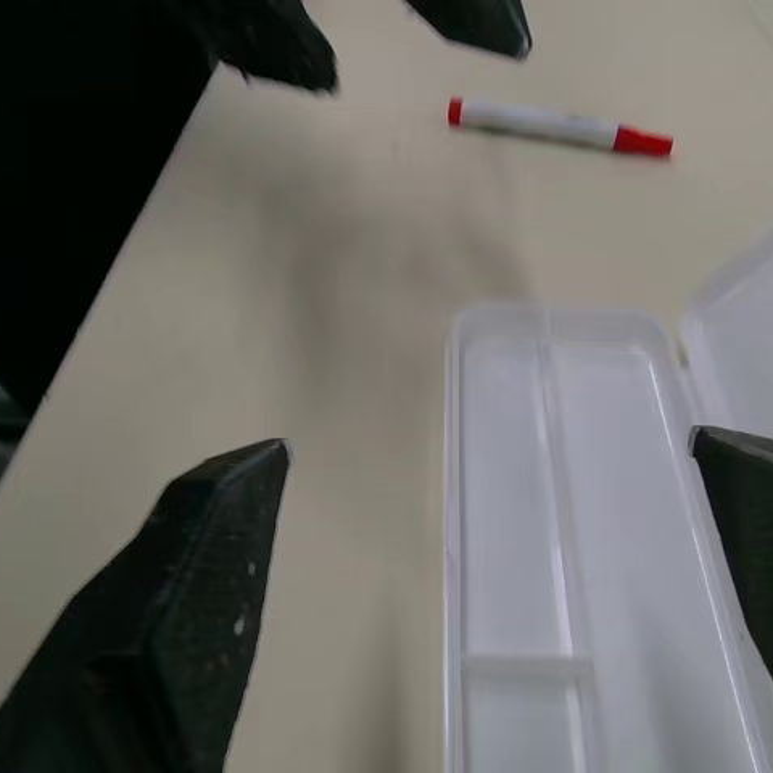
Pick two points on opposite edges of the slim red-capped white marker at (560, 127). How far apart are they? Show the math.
Physical size ≈ 12.7 cm
Edges: (448, 109), (672, 145)
Size in the image = √((672 − 448)² + (145 − 109)²) = 227 px
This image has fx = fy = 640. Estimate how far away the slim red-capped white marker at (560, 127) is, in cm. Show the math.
Distance from the camera = focal length × physical size ÷ size in the image = 640 × 12.7 ÷ 227 = 35.8 cm
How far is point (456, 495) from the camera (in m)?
0.221
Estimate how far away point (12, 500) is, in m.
0.213
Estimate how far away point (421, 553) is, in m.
0.209
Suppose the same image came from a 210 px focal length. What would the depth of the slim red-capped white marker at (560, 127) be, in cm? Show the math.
Distance from the camera = focal length × physical size ÷ size in the image = 210 × 12.7 ÷ 227 = 11.7 cm
